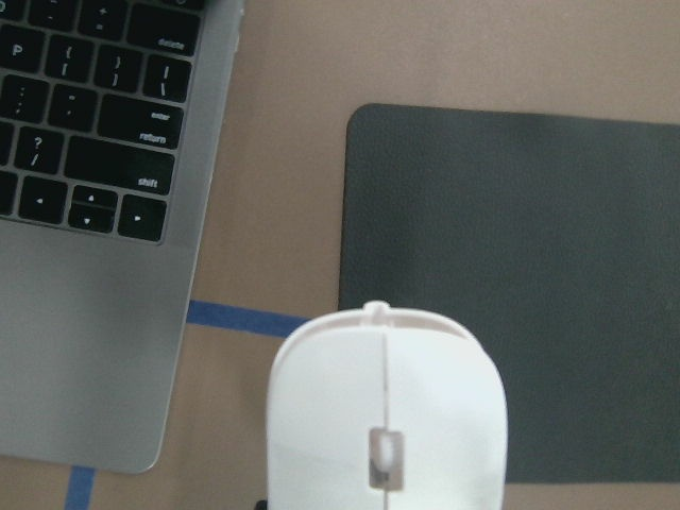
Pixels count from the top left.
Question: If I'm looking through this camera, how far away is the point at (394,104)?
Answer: approximately 8.3 inches

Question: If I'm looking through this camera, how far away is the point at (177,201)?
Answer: approximately 8.1 inches

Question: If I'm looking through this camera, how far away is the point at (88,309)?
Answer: approximately 7.9 inches

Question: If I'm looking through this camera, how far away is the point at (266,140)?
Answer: approximately 8.1 inches

